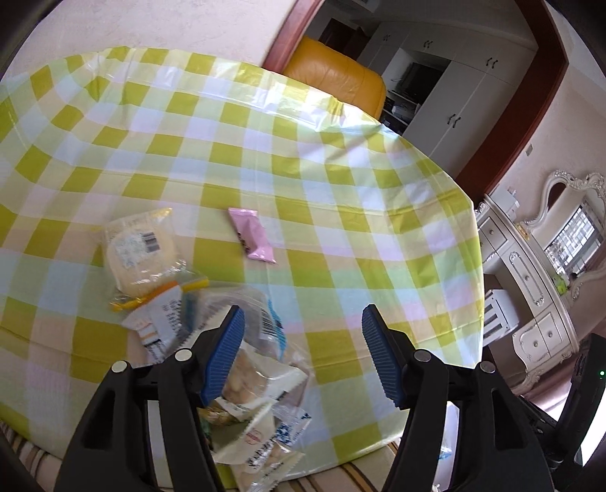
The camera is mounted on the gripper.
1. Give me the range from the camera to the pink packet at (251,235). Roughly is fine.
Roughly 26 centimeters.
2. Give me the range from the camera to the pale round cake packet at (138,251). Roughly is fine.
Roughly 16 centimeters.
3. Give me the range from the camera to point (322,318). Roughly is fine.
Roughly 25 centimeters.
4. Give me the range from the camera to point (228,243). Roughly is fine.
Roughly 26 centimeters.
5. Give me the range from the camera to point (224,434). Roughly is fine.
Roughly 12 centimeters.
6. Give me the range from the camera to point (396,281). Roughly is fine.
Roughly 36 centimeters.
